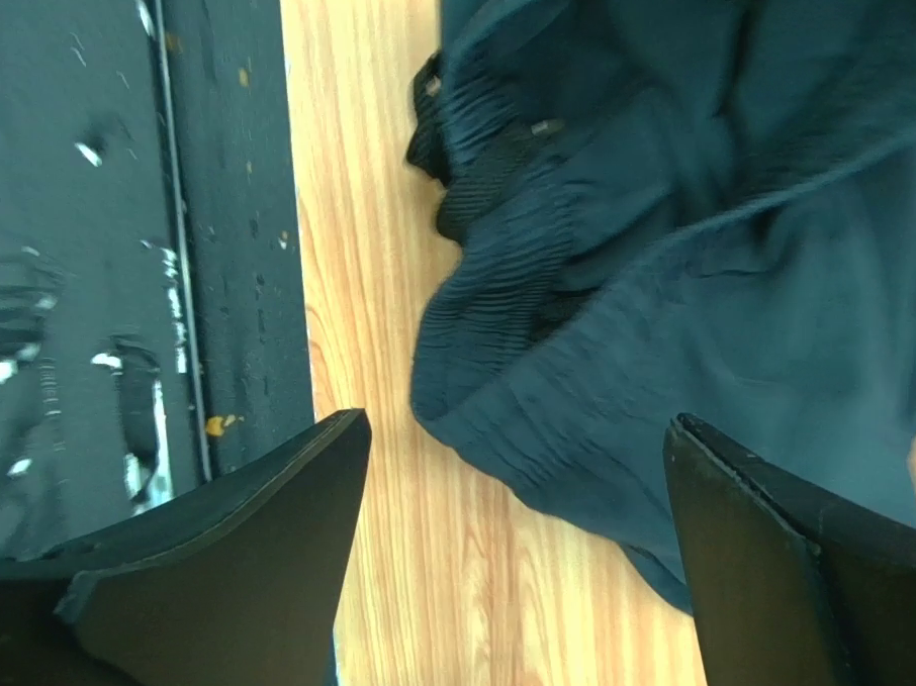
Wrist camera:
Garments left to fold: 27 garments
can u tell if the point located at x=727, y=215 is left or right of gripper
Hmm, right.
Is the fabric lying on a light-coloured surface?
Yes, it is.
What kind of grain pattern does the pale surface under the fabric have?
Wood
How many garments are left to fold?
27 garments
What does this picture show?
A crumpled dark blue-green piece of fabric lies on a light wooden surface between two dark gripper fingers, with a shiny dark object on the left.
